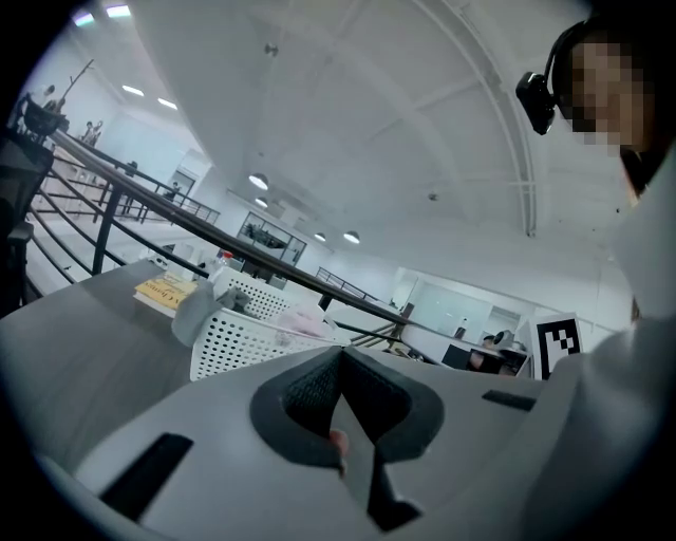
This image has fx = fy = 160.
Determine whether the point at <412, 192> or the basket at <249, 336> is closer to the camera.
basket at <249, 336>
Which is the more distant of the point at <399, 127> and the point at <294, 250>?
point at <294, 250>
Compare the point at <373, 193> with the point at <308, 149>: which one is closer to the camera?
point at <308, 149>
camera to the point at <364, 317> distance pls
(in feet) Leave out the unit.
10.2
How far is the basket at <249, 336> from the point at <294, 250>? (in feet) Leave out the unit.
20.5
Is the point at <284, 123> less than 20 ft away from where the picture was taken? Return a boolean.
true
